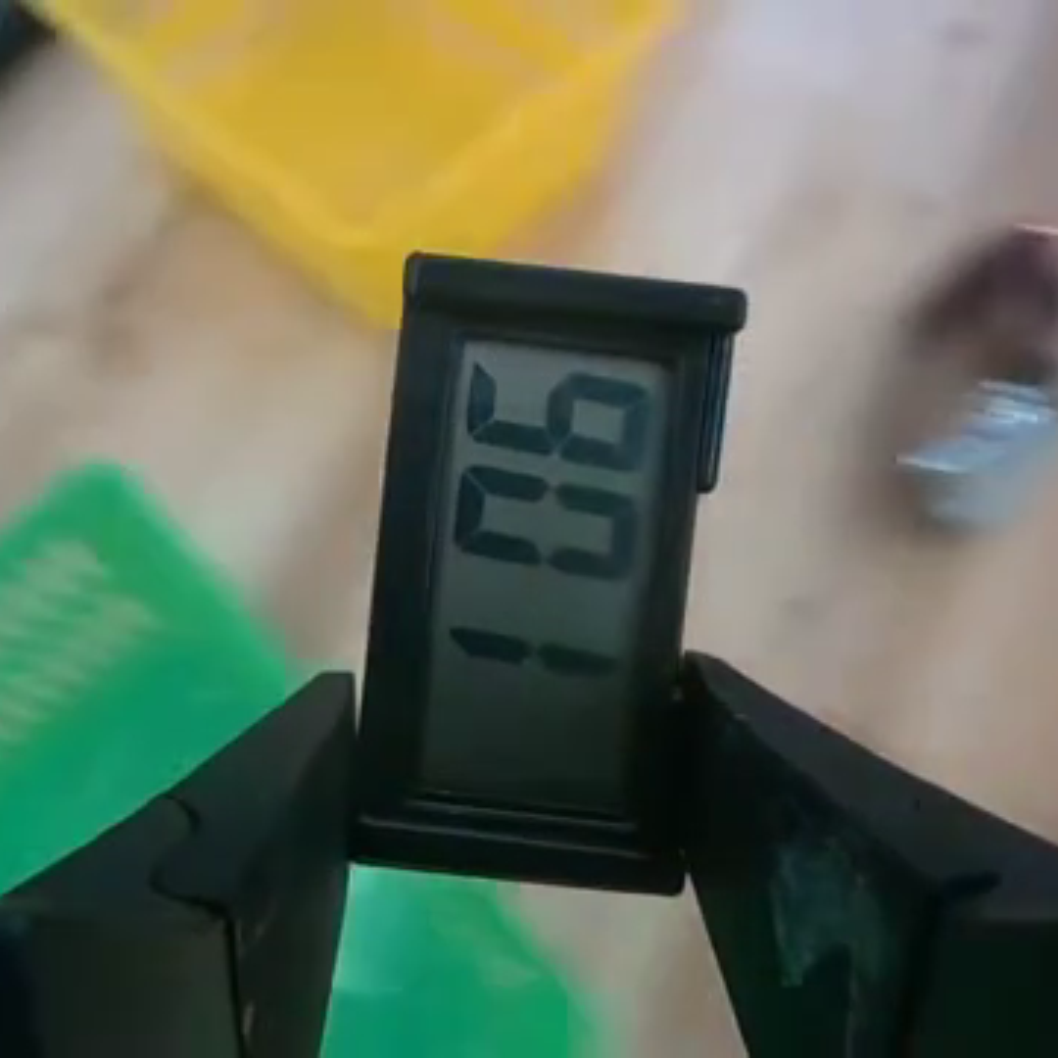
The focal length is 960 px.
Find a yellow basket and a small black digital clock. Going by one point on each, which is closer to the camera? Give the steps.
Yellow basket: at (389, 121), depth: about 31.3 cm
Small black digital clock: at (559, 380), depth: about 9.5 cm
Comparison: 9.5 < 31.3
Answer: small black digital clock
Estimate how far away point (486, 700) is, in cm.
9.5
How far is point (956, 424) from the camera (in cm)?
24.8
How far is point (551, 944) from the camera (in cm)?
20.8
